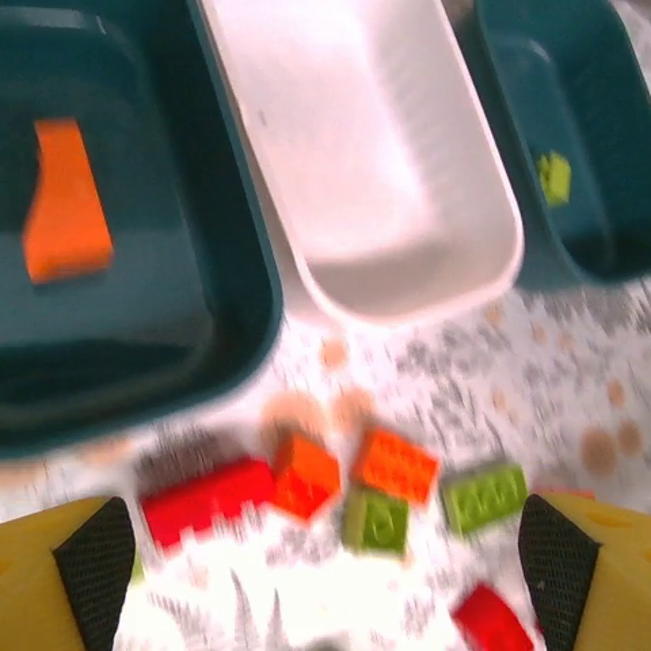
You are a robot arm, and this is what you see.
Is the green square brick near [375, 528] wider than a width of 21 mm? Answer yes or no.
yes
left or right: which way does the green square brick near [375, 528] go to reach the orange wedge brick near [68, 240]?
left
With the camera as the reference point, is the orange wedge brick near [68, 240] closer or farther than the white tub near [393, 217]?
closer
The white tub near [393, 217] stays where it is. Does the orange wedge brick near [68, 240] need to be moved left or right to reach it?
right
